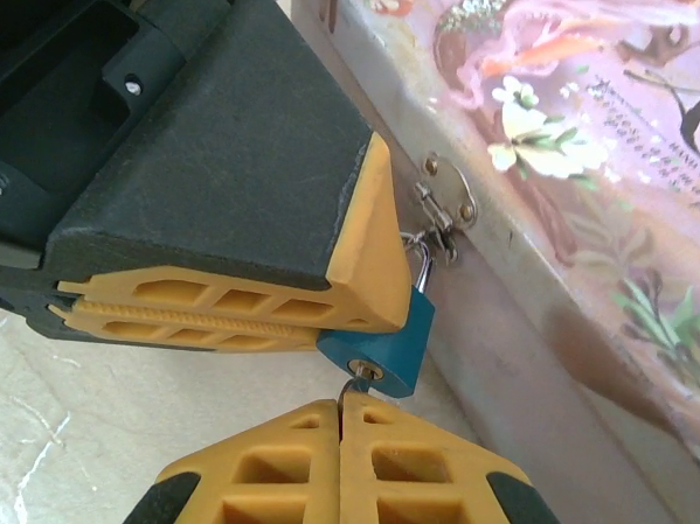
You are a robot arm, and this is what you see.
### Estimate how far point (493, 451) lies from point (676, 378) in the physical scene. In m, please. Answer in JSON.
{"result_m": 0.078}

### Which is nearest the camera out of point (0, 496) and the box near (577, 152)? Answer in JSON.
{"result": "box near (577, 152)"}

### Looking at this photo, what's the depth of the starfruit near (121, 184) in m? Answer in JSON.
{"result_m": null}

